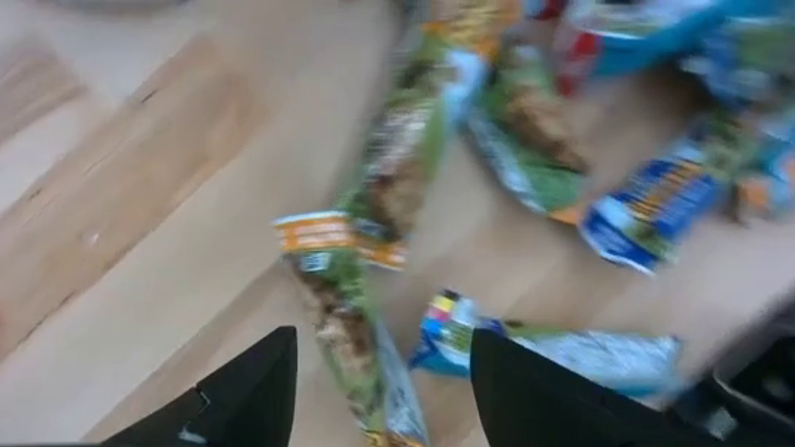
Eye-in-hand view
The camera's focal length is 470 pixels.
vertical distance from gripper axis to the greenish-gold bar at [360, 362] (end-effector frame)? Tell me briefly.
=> Just 4.5 cm down.
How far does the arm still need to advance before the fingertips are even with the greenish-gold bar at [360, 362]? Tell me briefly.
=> Roughly 6.6 cm ahead of the tips.
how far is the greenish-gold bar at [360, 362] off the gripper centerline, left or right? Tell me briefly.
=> 0.3 cm to the left.
